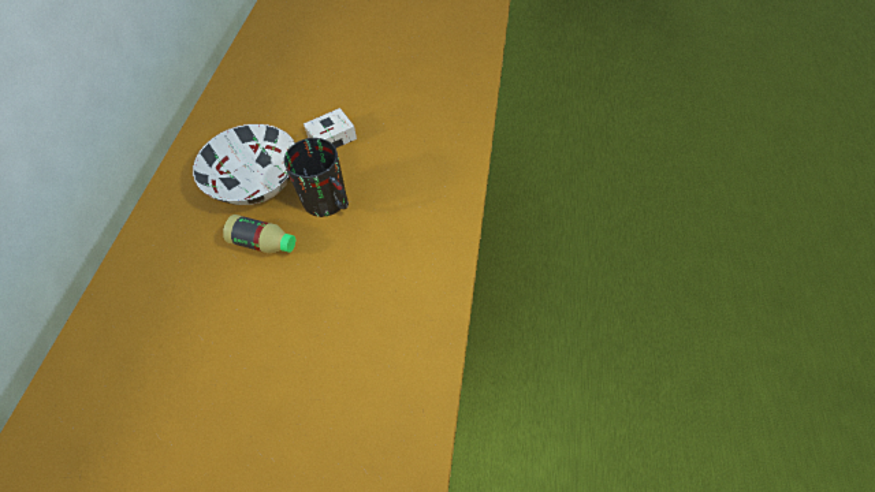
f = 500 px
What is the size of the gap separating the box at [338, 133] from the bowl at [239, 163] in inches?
2
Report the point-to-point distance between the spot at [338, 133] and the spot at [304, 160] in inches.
5
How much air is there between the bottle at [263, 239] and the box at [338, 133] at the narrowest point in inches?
8
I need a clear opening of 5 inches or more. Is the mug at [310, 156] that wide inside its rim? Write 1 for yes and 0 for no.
0
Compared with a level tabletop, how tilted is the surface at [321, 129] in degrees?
0
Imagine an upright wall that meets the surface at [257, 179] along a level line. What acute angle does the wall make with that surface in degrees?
90
